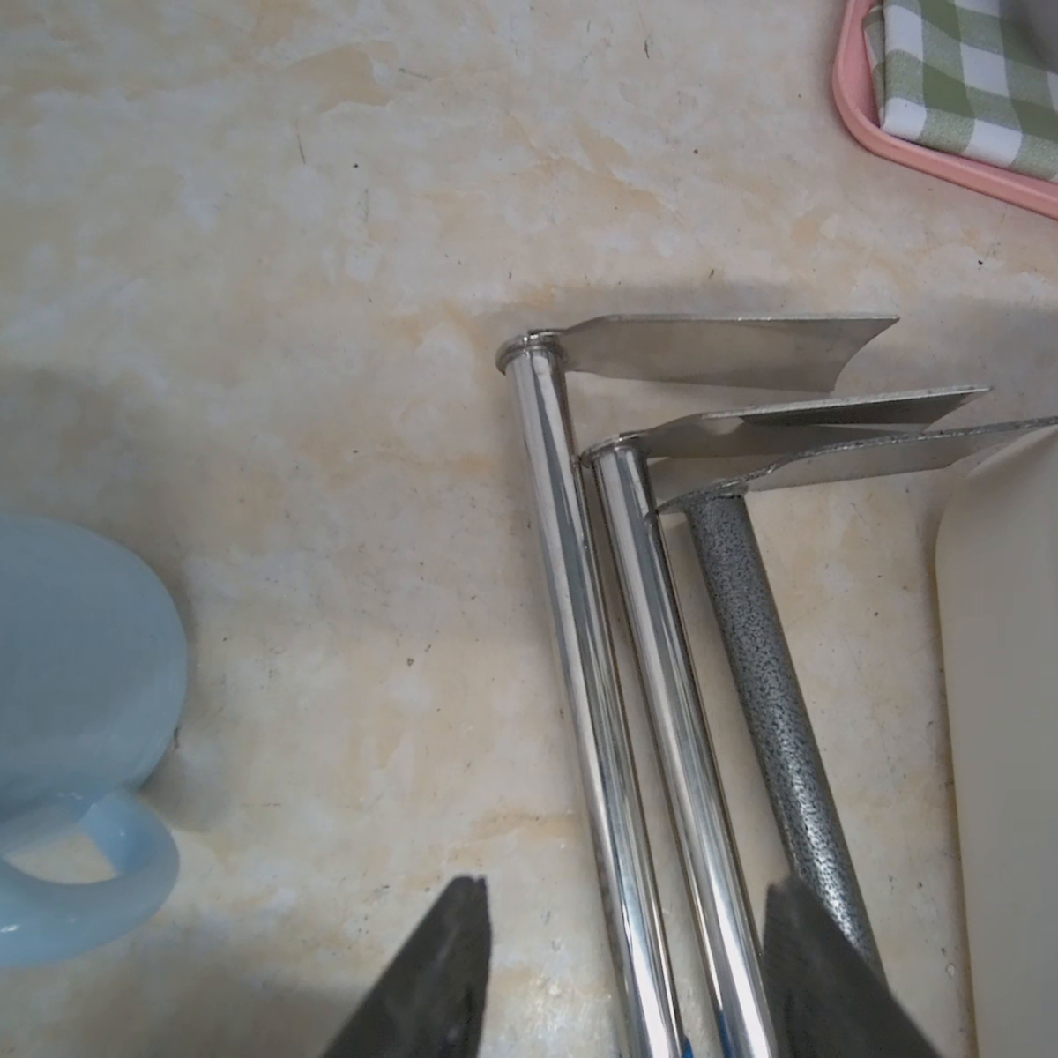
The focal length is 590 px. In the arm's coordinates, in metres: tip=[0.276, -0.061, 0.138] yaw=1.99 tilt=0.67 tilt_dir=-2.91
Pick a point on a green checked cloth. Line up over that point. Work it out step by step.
Green checked cloth: pixel (969, 93)
Spot straight below the gripper: (553, 760)
Gap right in the image ≈ 0.183 m
Gap up in the image ≈ 0.271 m
Image right, in the arm's axes = (cos(yaw), sin(yaw)) = (cos(1.99), sin(1.99)) = (-0.407, 0.913)
Image up, in the arm's axes = (-sin(yaw), cos(yaw)) = (-0.913, -0.407)
Move = gap right × image right + gap up × image up = 0.183 × (-0.407, 0.913) + 0.271 × (-0.913, -0.407) = (-0.322, 0.057) m
New position = tip + move = (0.276, -0.061) + (-0.322, 0.057) = (-0.046, -0.004) m
Distance to move = √((-0.322)² + 0.057²) = 0.327 m
Lined up before moving (within 0.02 m)? 0.327 ≥ 0.02, so no
